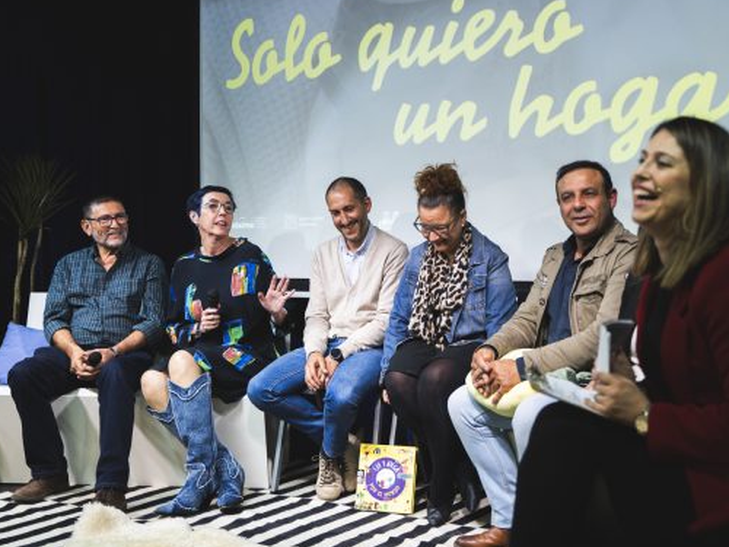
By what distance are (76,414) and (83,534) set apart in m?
0.88

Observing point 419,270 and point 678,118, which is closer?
point 678,118

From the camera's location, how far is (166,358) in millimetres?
3652

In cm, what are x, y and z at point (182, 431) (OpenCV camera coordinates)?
(-68, 59, 324)

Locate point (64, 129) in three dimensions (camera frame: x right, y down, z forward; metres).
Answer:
(-1.64, -0.79, 4.72)

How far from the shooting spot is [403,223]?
14.0ft

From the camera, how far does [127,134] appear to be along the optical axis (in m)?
4.99

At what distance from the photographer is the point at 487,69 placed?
403 cm

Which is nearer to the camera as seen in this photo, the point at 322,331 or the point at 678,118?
the point at 678,118

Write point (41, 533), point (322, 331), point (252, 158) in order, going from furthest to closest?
point (252, 158)
point (322, 331)
point (41, 533)

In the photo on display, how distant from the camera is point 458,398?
2820mm

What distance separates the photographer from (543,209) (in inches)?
154

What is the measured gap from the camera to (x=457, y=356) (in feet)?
9.87

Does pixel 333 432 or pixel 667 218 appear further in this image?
pixel 333 432

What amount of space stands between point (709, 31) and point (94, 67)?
323 cm

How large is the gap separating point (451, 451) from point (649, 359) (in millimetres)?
1434

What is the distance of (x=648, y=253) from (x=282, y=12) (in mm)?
3418

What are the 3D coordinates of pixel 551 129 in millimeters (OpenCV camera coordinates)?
(849, -654, 3877)

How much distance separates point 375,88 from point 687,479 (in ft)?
10.6

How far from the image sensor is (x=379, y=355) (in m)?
3.37

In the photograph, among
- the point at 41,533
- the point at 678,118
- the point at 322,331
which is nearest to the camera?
the point at 678,118

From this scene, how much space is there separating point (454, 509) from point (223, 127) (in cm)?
267

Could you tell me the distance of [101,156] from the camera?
4871mm
